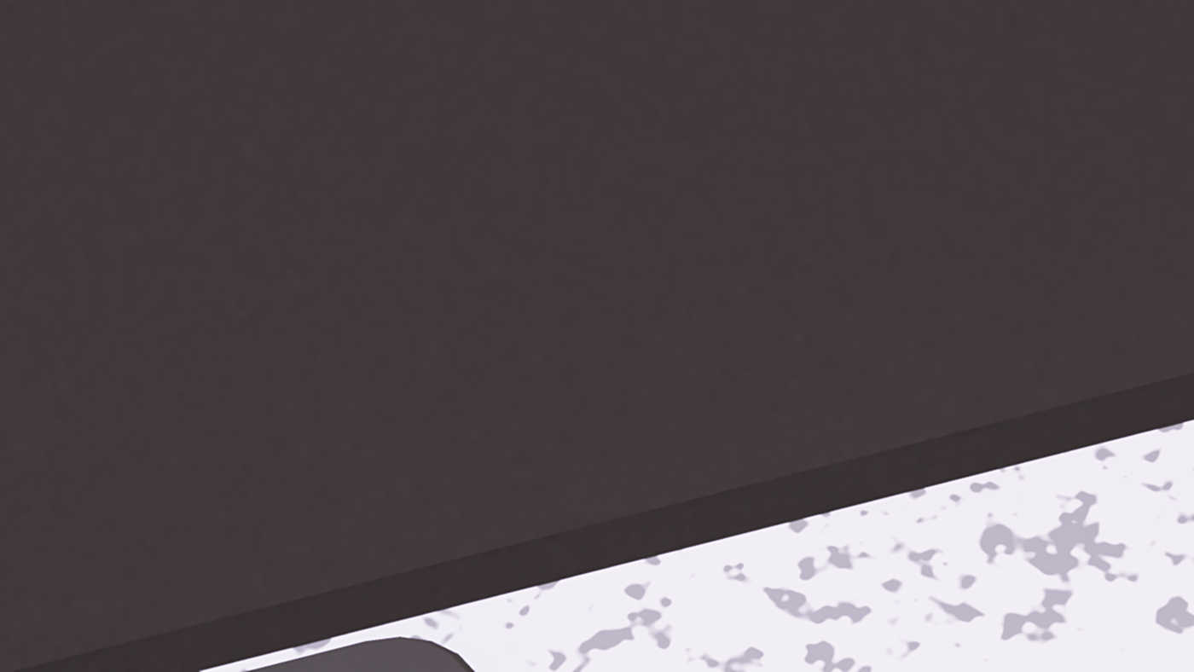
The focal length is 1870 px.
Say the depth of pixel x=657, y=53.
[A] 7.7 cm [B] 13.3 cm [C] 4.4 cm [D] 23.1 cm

[D]

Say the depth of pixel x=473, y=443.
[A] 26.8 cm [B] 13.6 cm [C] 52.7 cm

[A]

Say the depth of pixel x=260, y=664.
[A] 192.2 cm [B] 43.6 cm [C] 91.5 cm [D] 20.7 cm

[B]

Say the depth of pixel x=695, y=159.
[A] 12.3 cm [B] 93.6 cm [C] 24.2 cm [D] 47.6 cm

[C]

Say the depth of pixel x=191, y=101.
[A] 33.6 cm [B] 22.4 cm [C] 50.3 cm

[B]

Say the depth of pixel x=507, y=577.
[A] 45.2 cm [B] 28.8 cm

[B]

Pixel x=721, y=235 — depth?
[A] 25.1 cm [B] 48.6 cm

[A]

